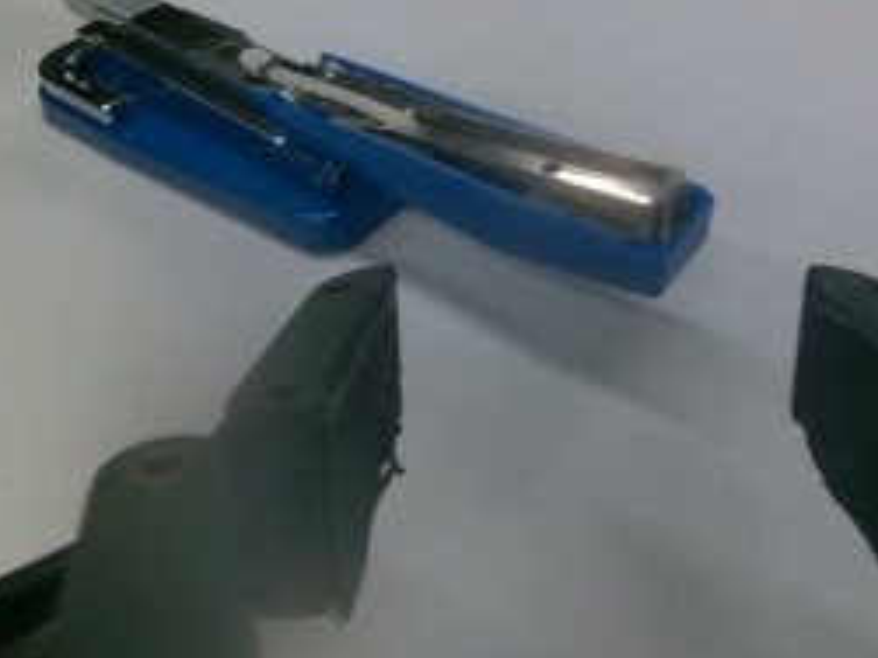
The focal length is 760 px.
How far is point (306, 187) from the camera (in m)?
0.19
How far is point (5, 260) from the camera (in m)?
0.19
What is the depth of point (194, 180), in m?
0.20
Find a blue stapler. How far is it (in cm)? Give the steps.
Pixel: (313, 145)
Edge pixels: (325, 248), (388, 78)
Apparent span = √((388 - 325)² + (248 - 78)²) = 181 px
Physical span ≈ 4.5 cm
Depth = focal length · physical span / apparent span = 760 · 4.5 / 181 = 18.9 cm
